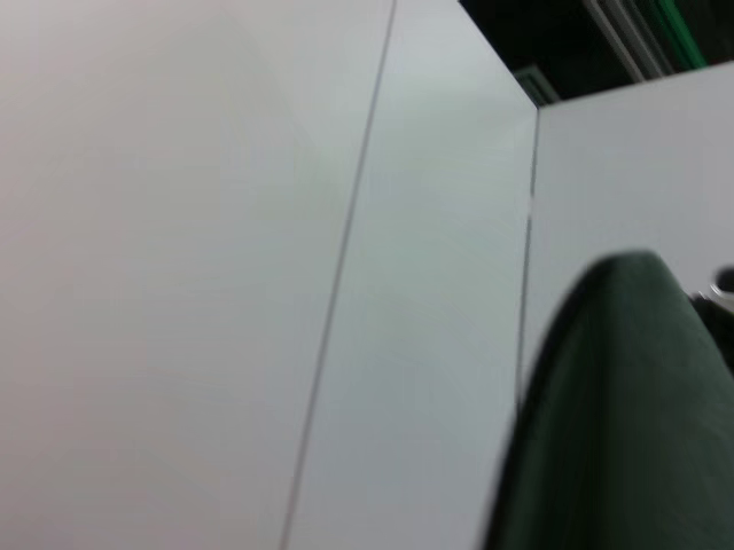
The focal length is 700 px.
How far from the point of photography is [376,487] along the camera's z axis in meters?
0.703

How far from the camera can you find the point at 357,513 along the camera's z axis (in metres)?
0.676

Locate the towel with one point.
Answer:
(625, 424)

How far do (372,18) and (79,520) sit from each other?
0.619m

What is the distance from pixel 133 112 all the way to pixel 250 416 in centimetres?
26.7

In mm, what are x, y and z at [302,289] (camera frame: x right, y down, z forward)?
(-55, 11, 666)

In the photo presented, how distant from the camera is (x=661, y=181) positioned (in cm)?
96.5

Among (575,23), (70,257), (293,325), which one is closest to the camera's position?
(70,257)

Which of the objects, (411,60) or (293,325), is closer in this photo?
(293,325)

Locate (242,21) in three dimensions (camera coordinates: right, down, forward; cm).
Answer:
(-11.1, -24.6, 67.2)

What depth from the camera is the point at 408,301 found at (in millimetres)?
790

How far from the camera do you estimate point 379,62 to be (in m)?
0.818

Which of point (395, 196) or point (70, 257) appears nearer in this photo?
point (70, 257)

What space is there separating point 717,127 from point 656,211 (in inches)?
5.56

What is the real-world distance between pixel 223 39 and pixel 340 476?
1.389 feet

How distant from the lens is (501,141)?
40.00 inches

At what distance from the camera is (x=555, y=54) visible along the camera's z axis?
2247 mm

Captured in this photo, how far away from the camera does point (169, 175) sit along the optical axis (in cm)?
57.3
